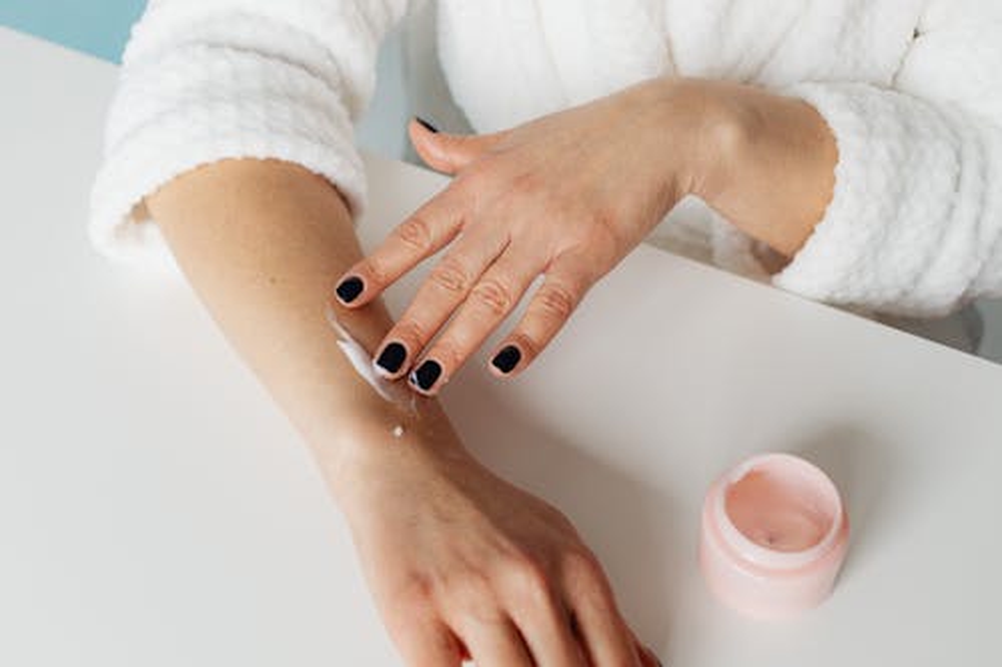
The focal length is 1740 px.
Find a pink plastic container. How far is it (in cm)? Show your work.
Pixel: (772, 537)
Edge pixels: (758, 617), (786, 455)
Size in pixels = √((786 − 758)² + (617 − 455)²) = 164 px
Real size ≈ 7.3 cm
Distance from the camera = focal length × real size ÷ size in pixels = 1740 × 7.3 ÷ 164 = 77.5 cm
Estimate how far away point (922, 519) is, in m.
0.80
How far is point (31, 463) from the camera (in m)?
0.83
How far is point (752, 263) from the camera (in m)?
0.99
